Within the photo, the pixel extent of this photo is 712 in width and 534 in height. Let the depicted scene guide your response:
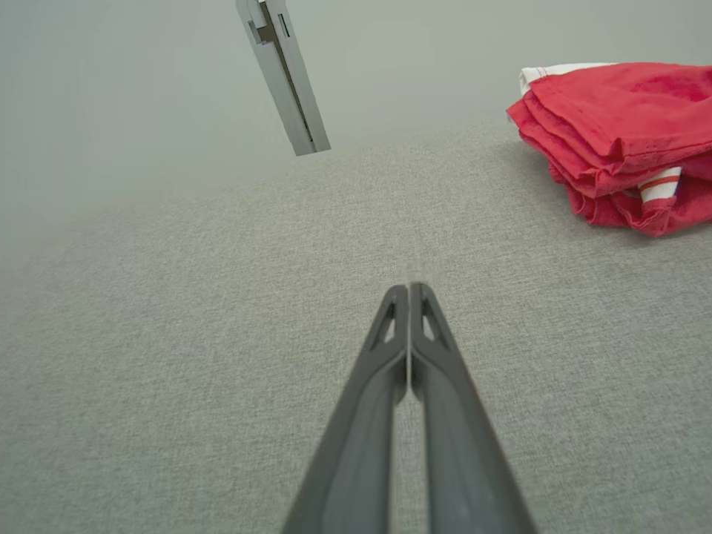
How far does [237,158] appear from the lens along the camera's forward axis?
0.800 m

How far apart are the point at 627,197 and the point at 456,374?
0.691 feet

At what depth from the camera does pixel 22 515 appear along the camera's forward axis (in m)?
0.196

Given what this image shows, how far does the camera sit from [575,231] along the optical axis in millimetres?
226

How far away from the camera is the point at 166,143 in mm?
790

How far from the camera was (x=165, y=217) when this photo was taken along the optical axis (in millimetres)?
396

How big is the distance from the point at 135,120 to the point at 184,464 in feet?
2.542

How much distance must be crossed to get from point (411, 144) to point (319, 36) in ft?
1.264

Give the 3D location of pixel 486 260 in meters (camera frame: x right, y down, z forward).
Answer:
(0.084, -0.004, 0.227)

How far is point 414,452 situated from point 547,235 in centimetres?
15.9

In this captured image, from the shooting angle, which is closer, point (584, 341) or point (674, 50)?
point (584, 341)

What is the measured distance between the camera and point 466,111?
705mm

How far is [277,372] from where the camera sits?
0.687 feet

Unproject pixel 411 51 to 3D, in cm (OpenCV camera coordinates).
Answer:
(10.1, -39.0, 65.0)

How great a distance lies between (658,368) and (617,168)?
0.107 meters

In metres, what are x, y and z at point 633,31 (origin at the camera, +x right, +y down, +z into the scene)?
(0.503, -0.431, 0.598)

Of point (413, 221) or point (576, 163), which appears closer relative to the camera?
point (576, 163)

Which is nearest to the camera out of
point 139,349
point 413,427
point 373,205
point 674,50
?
point 413,427

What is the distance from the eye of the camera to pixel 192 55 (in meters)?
0.680

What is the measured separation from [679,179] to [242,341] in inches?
10.99

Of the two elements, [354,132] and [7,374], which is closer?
[7,374]

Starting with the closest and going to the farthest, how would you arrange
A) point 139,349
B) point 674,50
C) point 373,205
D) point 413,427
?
point 413,427 → point 139,349 → point 373,205 → point 674,50

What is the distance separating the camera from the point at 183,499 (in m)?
0.178
